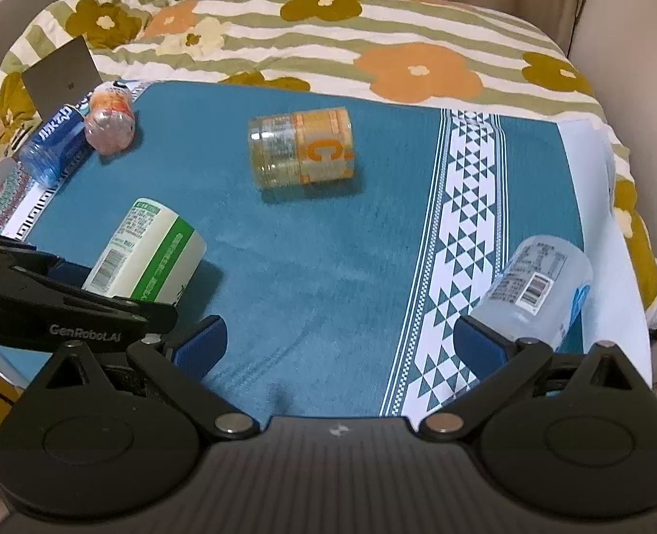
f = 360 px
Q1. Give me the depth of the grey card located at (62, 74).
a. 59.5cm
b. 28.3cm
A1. a

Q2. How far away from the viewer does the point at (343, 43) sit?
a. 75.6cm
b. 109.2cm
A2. a

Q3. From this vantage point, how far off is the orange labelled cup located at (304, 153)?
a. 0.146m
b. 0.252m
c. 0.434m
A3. b

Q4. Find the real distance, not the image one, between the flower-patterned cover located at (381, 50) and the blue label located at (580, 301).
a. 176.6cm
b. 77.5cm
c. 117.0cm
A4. b

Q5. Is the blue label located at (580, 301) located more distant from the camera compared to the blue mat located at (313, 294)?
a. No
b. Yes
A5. a

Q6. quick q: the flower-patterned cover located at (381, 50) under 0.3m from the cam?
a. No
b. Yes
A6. a

